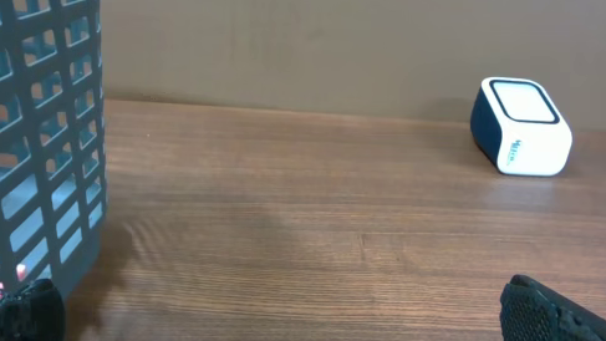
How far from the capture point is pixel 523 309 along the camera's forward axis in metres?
0.082

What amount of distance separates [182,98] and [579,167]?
0.573 metres

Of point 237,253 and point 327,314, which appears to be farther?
point 237,253

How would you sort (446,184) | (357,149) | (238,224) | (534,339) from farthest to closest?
(357,149) > (446,184) > (238,224) > (534,339)

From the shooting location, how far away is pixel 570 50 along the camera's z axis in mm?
582

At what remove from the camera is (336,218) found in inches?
16.13

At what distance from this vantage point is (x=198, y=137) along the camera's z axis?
0.529 metres

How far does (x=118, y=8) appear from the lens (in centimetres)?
54.6

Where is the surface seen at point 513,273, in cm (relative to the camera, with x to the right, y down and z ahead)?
(18.7, 9.1, 36.5)

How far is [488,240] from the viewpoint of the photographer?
400 mm

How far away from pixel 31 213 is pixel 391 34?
19.50 inches

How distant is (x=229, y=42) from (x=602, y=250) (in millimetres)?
508

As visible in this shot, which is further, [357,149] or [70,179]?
[357,149]

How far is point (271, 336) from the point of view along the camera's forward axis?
0.945 feet

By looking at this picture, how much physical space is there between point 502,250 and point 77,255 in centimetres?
36.6

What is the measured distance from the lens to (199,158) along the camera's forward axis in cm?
48.4

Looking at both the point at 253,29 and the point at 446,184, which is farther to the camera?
the point at 253,29

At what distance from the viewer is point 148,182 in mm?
435

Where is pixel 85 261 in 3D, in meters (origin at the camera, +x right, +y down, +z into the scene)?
(-0.167, 0.070, 0.306)

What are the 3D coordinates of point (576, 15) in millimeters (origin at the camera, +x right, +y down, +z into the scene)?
(377, -214, 555)

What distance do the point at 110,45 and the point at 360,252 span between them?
46.7 centimetres

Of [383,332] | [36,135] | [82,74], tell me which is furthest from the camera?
[383,332]

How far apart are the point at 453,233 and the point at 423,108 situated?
27.9 cm
